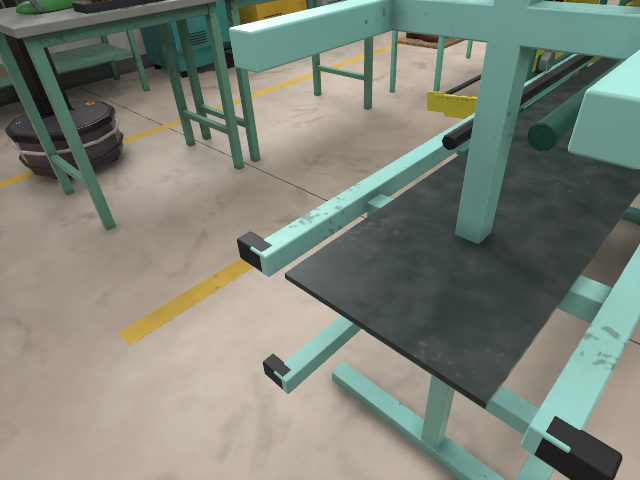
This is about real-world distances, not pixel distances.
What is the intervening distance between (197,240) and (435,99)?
1.049 metres

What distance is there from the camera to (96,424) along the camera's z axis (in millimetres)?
1123

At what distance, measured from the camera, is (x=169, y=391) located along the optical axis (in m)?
1.191

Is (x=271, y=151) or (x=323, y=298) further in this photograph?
(x=271, y=151)

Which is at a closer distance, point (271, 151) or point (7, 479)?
point (7, 479)

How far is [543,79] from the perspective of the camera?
77.6cm

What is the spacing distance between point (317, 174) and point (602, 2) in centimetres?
127.9

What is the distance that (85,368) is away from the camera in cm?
126.9

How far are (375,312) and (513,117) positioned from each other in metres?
0.296

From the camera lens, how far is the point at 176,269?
1.613 m

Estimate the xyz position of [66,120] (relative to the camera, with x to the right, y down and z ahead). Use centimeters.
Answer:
(-91.9, -43.3, 156.4)

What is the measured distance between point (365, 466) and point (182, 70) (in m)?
3.451

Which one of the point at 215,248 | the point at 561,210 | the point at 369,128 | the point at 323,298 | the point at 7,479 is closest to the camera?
the point at 323,298

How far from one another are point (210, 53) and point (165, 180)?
6.558 ft

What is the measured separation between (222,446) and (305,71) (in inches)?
125.52

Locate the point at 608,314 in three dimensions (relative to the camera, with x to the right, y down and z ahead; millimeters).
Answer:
(336, 87, 503)

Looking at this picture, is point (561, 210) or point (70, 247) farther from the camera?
point (70, 247)

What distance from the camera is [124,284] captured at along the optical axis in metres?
1.560

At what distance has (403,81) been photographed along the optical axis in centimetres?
325.5

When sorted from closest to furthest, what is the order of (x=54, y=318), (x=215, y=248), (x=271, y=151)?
(x=54, y=318) < (x=215, y=248) < (x=271, y=151)

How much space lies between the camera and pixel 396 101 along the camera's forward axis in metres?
2.919

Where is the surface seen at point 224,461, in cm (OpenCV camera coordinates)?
(-22.8, 52.8, 102.8)

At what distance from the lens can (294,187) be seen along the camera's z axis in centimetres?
205.8
